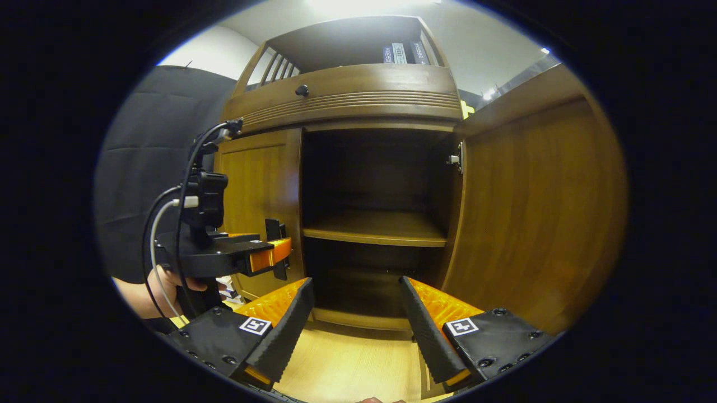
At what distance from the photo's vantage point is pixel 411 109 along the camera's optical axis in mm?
243

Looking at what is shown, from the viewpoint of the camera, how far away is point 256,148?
307mm

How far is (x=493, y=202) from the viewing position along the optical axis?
6.07 inches

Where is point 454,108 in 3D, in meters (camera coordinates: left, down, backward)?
(-0.159, -0.186, -0.227)

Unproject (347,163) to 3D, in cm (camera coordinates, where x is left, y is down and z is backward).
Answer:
(4.1, -16.4, -59.7)

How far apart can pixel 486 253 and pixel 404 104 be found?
0.271 metres

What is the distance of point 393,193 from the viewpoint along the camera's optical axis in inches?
23.43

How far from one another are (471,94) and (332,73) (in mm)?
1172

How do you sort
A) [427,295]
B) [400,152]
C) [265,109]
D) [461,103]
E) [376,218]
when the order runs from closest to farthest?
[427,295]
[461,103]
[265,109]
[376,218]
[400,152]

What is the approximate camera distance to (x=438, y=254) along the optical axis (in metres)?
0.334

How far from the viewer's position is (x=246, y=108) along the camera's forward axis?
0.975ft

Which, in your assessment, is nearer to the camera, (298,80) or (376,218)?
(298,80)

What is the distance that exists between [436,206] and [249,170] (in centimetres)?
43.0

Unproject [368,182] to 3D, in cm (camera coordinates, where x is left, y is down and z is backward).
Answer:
(-3.1, -8.9, -60.0)

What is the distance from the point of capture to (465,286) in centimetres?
19.0

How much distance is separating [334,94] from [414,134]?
179mm

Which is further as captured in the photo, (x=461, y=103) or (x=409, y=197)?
(x=409, y=197)

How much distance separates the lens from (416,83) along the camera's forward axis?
231 millimetres

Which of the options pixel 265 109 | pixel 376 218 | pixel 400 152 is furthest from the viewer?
pixel 400 152

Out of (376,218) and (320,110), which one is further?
(376,218)

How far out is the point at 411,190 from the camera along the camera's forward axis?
58.4 centimetres

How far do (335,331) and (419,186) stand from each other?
603 mm

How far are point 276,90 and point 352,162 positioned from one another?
370 mm
